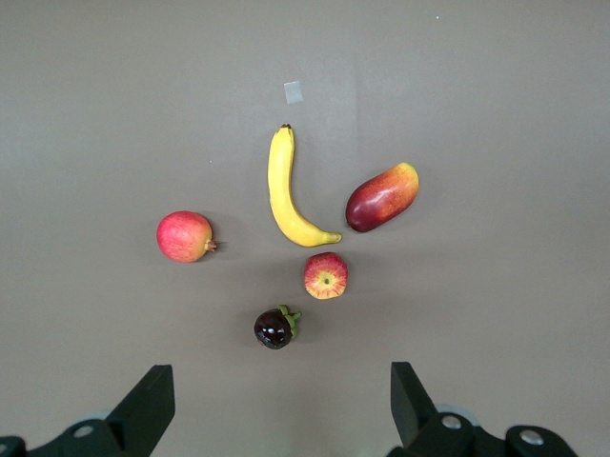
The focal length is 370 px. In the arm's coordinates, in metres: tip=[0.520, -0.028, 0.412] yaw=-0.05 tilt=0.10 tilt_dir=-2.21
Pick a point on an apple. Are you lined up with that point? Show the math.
Apple: at (326, 276)
Spot straight below the gripper: (316, 227)
Gap right in the picture ≈ 0.015 m
Gap up in the picture ≈ -0.064 m
Picture right, in the arm's axes = (cos(yaw), sin(yaw)) = (cos(-0.05), sin(-0.05)) = (0.999, -0.050)
Picture up, in the arm's axes = (-sin(yaw), cos(yaw)) = (0.050, 0.999)
Move = gap right × picture right + gap up × picture up = 0.015 × (0.999, -0.050) + (-0.064) × (0.050, 0.999) = (0.012, -0.065) m
Goal = tip + move = (0.520, -0.028) + (0.012, -0.065) = (0.532, -0.093) m
Length of the move = √(0.012² + (-0.065)²) = 0.066 m
Lined up (within 0.02 m)? 0.066 ≥ 0.02, so no
